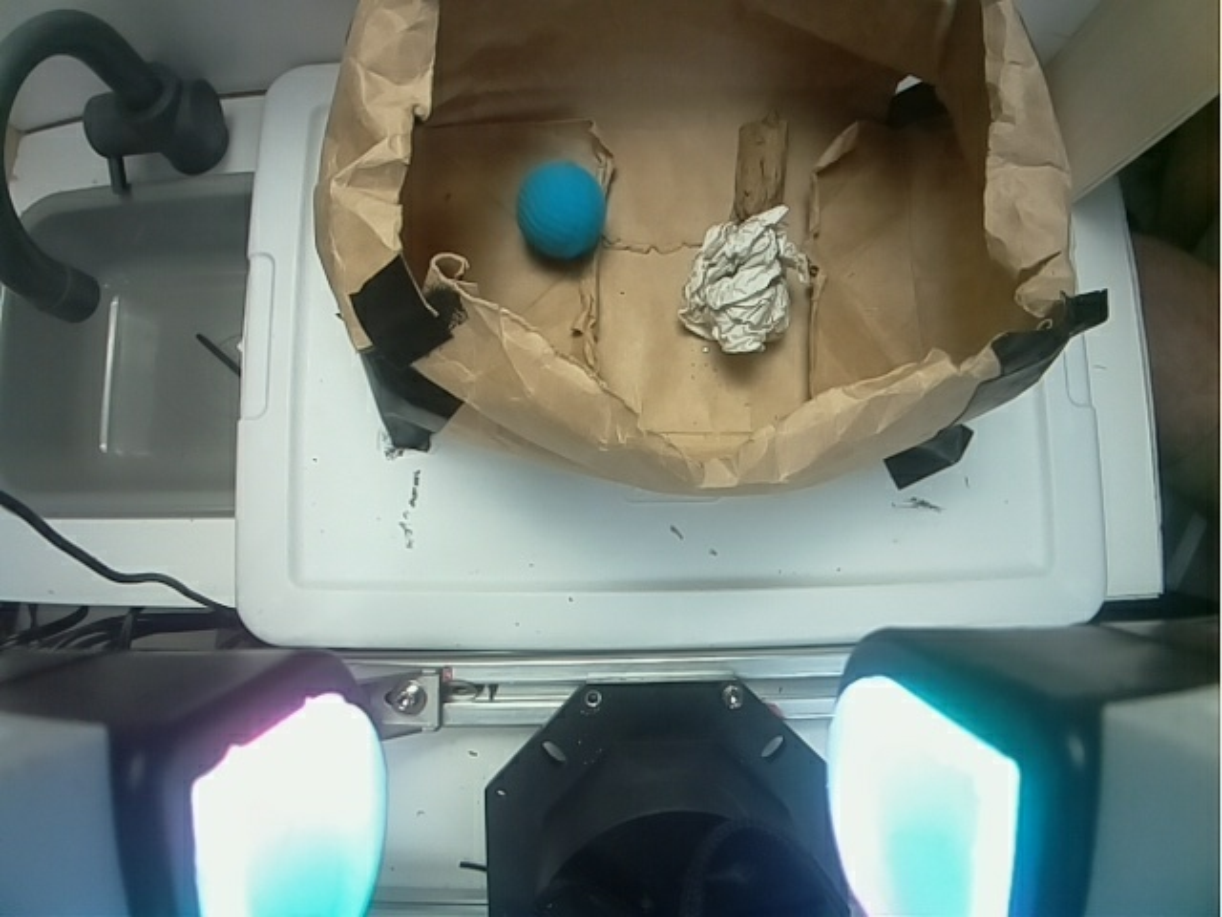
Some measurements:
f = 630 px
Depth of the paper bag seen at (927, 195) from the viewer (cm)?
Approximately 29.2 centimeters.
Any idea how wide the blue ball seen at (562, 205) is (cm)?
About 4.0 centimeters.
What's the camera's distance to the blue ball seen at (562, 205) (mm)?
285 millimeters from the camera.
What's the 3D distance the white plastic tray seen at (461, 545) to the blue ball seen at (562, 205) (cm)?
Best guess: 16.2 centimeters.
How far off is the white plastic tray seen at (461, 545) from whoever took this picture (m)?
Maybe 0.291 meters.
